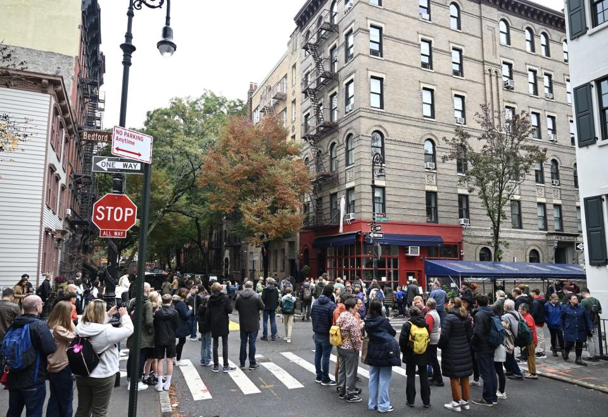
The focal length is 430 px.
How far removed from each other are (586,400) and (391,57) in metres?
24.6

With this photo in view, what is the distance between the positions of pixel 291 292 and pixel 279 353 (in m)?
2.38

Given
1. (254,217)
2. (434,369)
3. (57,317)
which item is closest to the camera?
(57,317)

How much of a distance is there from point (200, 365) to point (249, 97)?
44334 millimetres

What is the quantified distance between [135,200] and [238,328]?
22450mm

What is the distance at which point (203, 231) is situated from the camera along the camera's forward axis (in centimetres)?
4706

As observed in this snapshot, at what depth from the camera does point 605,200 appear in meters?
13.1

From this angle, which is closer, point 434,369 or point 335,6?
point 434,369

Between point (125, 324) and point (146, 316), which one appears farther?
point (146, 316)

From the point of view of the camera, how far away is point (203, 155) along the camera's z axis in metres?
30.2

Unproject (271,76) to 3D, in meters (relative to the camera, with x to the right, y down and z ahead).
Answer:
(-3.36, -13.66, 44.06)

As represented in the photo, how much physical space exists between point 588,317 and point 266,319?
906 centimetres

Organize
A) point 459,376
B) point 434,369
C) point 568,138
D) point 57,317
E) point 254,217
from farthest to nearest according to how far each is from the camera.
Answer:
point 568,138
point 254,217
point 434,369
point 459,376
point 57,317

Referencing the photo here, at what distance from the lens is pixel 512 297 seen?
13.0 metres

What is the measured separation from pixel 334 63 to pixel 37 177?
20.6 metres

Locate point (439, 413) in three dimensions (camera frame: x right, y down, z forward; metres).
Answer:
(2.32, 3.51, 7.30)

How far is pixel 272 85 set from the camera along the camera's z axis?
43438 millimetres

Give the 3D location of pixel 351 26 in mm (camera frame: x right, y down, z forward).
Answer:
(3222, -12291, 28781)

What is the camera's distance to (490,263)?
2291 cm

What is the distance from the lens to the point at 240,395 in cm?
818

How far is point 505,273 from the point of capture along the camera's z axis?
70.4 ft

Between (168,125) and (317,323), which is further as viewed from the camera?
(168,125)

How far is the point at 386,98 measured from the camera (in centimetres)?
2811
